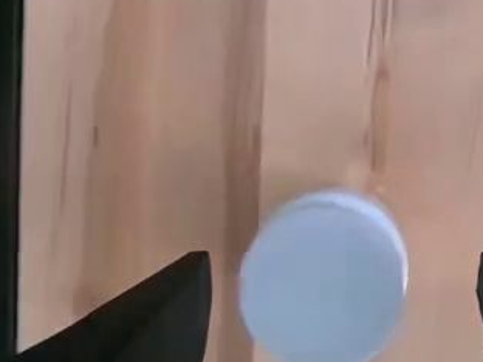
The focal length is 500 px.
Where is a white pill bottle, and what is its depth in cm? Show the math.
Pixel: (324, 277)
Edges: (240, 280), (407, 280)
Size in the image = 407 − 240 = 167 px
Physical size ≈ 3.6 cm
Depth = focal length × physical size / size in the image = 500 × 3.6 / 167 = 10.8 cm
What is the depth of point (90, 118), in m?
0.19
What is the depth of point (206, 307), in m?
0.10
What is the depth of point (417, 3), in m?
0.17
